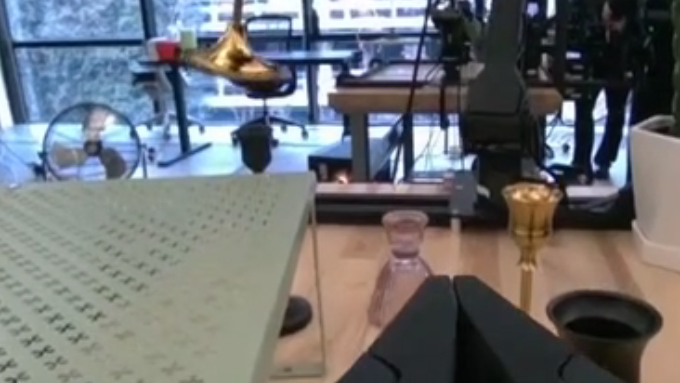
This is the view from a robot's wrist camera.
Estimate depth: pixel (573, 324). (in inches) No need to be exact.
7 inches.
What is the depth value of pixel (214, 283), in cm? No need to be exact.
28 centimeters.
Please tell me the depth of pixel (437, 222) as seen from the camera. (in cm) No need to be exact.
78 centimeters.
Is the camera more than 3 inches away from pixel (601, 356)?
Yes.
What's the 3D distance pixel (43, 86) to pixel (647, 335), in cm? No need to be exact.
577 centimeters.
